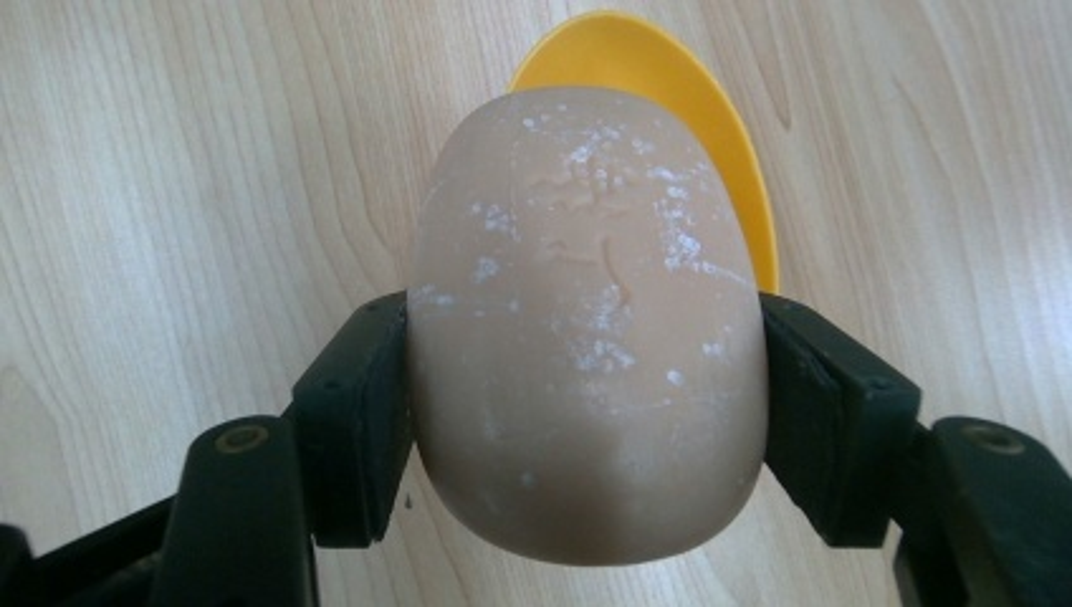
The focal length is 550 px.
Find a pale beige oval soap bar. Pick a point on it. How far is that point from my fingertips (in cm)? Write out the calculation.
Where the fingertips would meet: at (578, 335), depth: about 11.2 cm
Pale beige oval soap bar: at (590, 355), depth: about 7.1 cm
Ahead = object depth - fingertip depth = 7.1 - 11.2 = -4.1 cm
Right of the fingertips: about -0.2 cm
Down from the fingertips: about 0.0 cm
Total distance = sqrt(ahead^2 + right^2 + down^2) = sqrt((-4.1)^2 + (-0.2)^2 + 0.0^2) = 4.1 cm
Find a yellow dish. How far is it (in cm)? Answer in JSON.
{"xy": [608, 51], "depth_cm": 15.1}
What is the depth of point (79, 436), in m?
0.18
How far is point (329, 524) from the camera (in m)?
0.07
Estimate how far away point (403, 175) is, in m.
0.19
